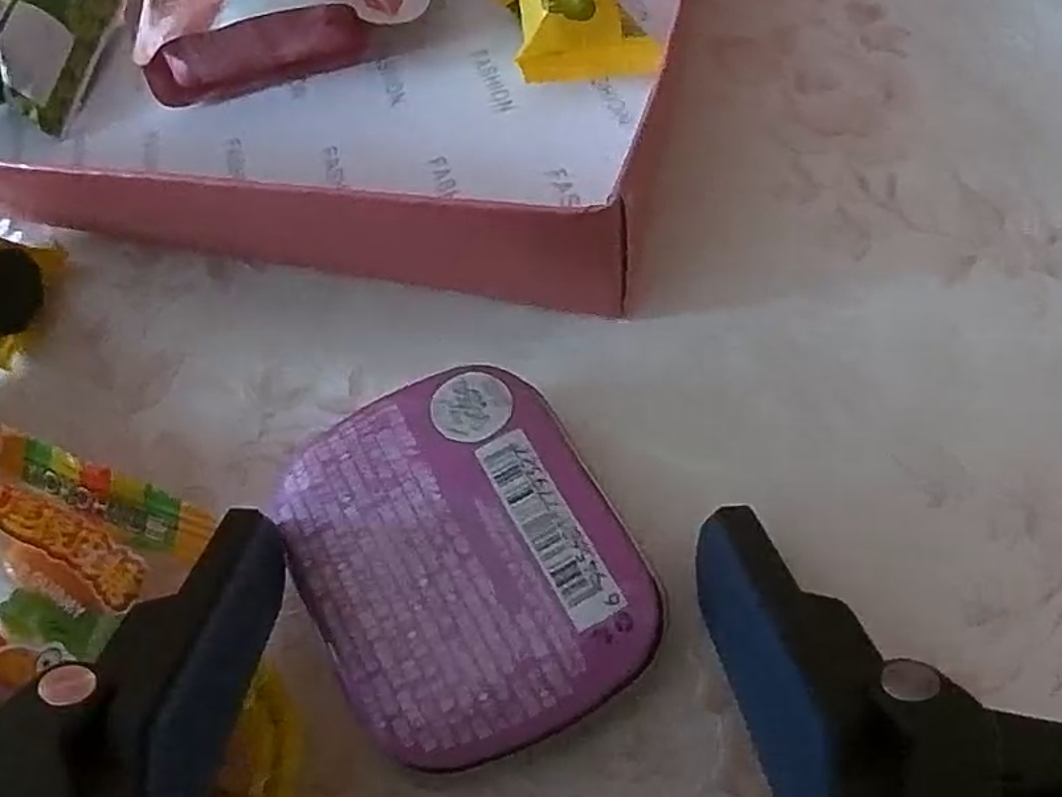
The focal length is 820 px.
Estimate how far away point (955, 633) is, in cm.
10.8
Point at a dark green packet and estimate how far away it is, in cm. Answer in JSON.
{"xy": [25, 41], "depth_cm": 18.6}
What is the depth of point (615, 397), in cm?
13.9
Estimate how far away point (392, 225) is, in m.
0.136
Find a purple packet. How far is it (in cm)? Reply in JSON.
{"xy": [474, 584], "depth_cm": 10.8}
